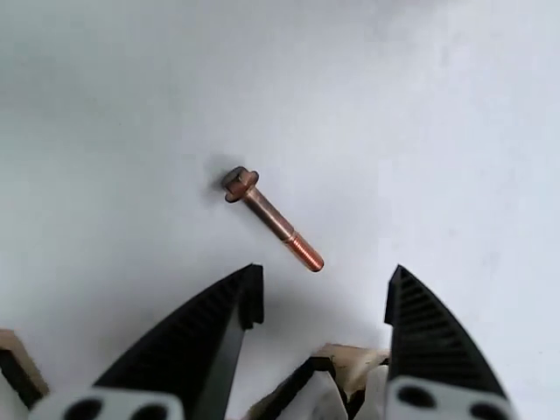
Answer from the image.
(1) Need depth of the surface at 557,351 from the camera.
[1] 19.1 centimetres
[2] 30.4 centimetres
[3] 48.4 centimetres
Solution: [2]
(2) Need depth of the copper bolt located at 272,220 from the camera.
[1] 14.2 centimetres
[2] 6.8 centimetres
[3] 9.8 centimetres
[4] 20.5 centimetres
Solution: [4]
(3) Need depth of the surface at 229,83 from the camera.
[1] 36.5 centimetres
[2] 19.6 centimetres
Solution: [2]
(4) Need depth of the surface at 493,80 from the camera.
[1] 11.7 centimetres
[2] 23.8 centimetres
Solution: [2]
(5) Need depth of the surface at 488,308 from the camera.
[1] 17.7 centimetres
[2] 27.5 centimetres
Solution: [2]
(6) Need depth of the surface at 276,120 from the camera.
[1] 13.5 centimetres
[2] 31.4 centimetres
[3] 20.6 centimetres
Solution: [3]
